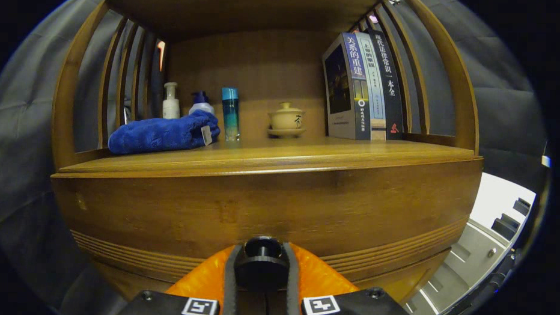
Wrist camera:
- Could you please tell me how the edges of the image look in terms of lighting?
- Dark, with black corners.
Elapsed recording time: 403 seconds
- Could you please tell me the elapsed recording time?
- The elapsed recording time is 403 seconds.
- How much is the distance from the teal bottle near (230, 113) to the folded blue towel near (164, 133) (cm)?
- About 23.8 cm
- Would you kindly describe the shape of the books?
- The books are rectangular.
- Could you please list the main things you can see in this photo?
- A wooden shelf holds a blue cloth, several bottles, a lidded cup and some upright books, with an orange and black gripper in front.
